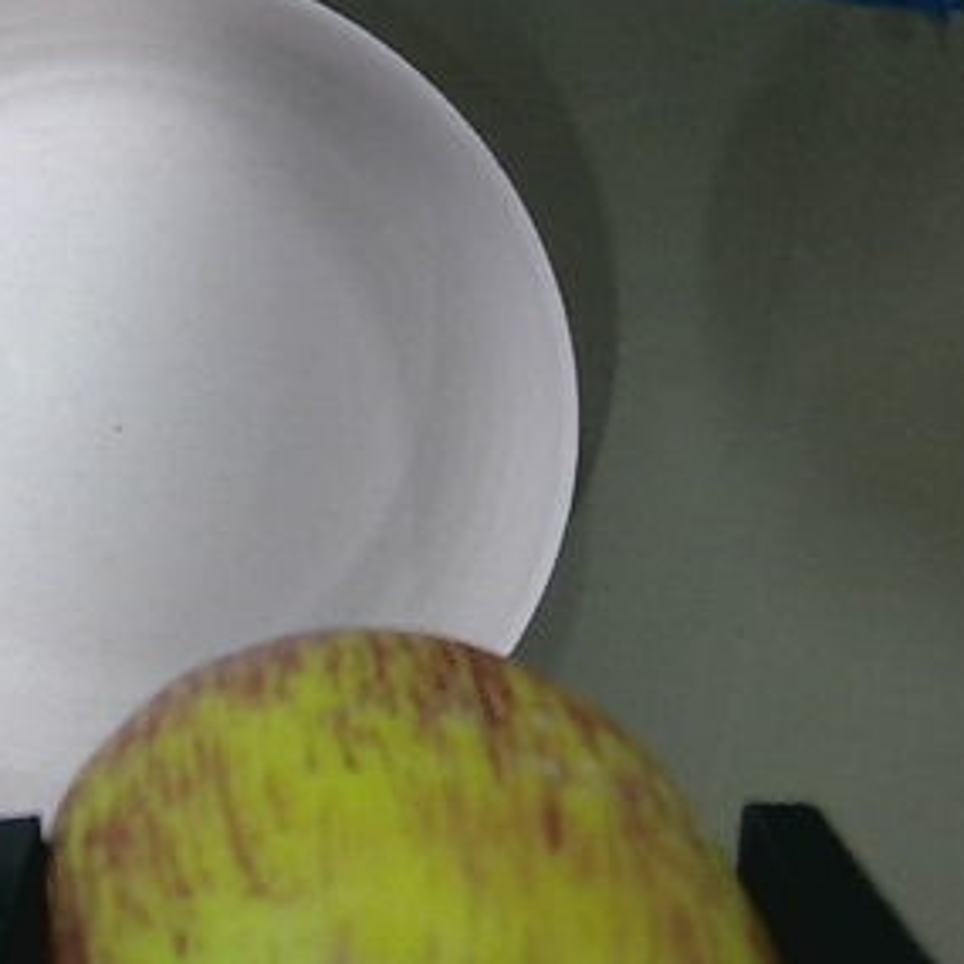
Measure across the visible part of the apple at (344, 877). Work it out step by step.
True span ≈ 5.9 cm
Opposite edges: (49, 877), (735, 877)
Span in the image = 735 − 49 = 686 px
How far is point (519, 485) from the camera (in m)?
0.332
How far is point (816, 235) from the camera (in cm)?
33.5
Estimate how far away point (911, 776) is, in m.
0.367
